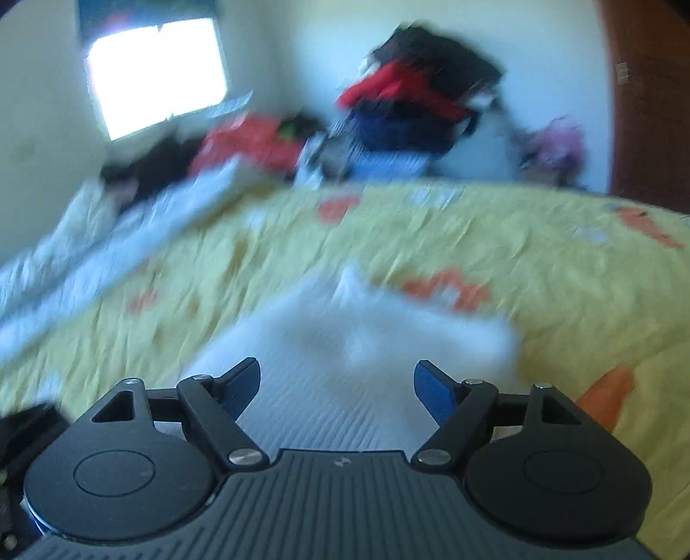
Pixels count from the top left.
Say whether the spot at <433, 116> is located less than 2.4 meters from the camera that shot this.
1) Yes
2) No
1)
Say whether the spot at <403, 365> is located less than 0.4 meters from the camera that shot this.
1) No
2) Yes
2)
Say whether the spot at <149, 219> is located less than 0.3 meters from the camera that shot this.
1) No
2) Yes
1)
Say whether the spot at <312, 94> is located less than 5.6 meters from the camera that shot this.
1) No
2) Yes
2)
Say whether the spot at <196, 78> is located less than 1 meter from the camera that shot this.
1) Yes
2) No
2)
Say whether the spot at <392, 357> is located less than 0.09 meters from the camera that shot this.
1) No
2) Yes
1)
